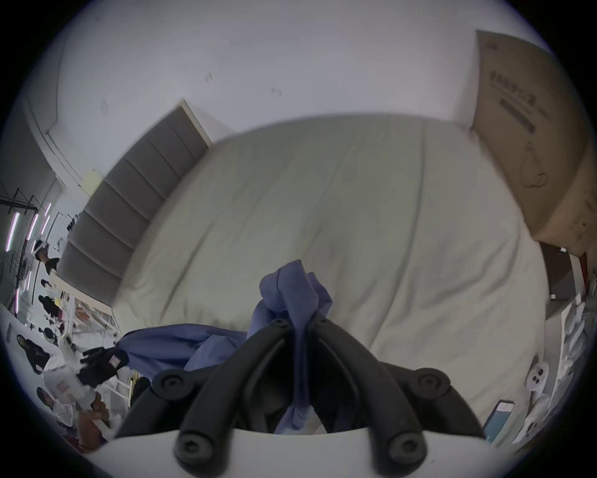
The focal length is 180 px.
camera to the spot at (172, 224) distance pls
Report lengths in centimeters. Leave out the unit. 58.9
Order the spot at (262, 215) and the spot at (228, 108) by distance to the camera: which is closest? spot at (262, 215)
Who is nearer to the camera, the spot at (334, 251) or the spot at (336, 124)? spot at (334, 251)
